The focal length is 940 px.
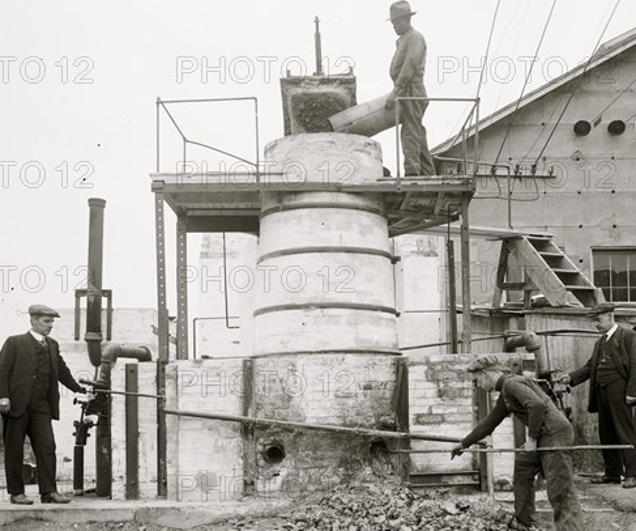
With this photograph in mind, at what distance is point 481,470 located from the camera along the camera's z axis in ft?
34.9

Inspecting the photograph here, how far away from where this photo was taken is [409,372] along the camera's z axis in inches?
426

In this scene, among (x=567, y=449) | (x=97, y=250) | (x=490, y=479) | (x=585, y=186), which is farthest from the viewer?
(x=585, y=186)

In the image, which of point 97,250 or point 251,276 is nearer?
point 97,250

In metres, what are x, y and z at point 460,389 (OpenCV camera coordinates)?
(1.64, 1.43, 10.82)

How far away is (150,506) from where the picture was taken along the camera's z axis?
10.0 metres

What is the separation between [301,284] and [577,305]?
4.05 metres

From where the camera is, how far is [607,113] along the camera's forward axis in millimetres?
19863

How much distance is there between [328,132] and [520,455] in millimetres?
4674

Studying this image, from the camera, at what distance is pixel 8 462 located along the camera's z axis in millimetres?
10325

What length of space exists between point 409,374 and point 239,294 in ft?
40.1

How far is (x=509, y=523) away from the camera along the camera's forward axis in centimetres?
884

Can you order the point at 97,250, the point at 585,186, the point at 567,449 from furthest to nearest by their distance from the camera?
the point at 585,186, the point at 97,250, the point at 567,449

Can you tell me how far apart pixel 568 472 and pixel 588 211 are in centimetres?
1194

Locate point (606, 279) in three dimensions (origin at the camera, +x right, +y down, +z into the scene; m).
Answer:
(5.91, 0.28, 19.26)

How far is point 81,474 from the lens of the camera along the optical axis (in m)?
11.6

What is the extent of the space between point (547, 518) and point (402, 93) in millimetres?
5469

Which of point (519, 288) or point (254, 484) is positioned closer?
point (254, 484)

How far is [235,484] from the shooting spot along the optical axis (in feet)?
34.9

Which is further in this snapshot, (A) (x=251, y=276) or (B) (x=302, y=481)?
(A) (x=251, y=276)

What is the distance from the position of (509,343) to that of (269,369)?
9.57 ft

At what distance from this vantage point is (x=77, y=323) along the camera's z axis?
46.4 ft

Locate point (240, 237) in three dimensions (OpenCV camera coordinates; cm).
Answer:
(-186, -68, 2261)
